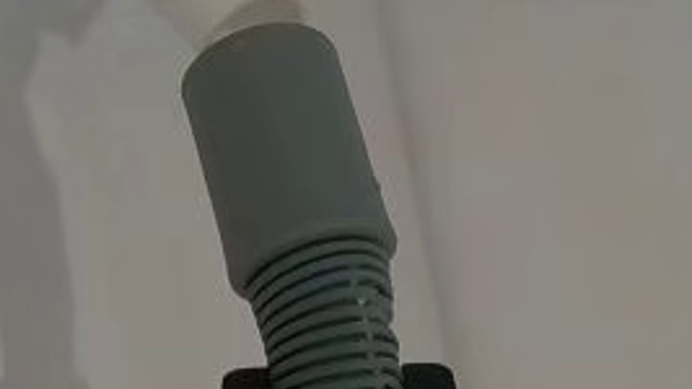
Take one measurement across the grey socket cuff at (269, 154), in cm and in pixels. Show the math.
Real span ~ 2.8 cm
Endpoints: (205, 173), (359, 129)
Span in pixels = sqrt((359 - 205)**2 + (173 - 129)**2) = 160 px
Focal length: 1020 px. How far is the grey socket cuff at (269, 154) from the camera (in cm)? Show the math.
Distance = focal length * real span / span in pixels = 1020 * 2.8 / 160 = 17.9 cm
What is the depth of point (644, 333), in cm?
48.5
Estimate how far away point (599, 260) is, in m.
0.51
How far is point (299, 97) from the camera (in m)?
0.18
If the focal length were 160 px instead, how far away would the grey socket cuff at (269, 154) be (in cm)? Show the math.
Distance = focal length * real span / span in pixels = 160 * 2.8 / 160 = 2.8 cm
